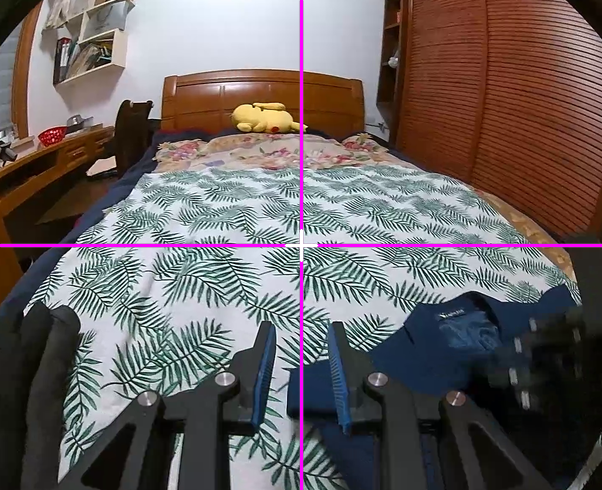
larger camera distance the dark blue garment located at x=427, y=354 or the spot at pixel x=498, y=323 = spot at pixel x=498, y=323
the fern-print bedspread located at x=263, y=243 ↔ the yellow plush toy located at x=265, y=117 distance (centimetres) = 127
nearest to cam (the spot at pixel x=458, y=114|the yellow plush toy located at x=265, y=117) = spot at pixel x=458, y=114
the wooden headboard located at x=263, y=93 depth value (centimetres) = 156
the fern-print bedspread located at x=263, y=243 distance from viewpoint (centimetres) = 48
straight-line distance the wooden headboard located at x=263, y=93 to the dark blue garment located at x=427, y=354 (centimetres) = 180
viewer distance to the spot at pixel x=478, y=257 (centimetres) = 48
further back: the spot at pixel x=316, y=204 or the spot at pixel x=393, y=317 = spot at pixel x=316, y=204
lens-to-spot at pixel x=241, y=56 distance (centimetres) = 147
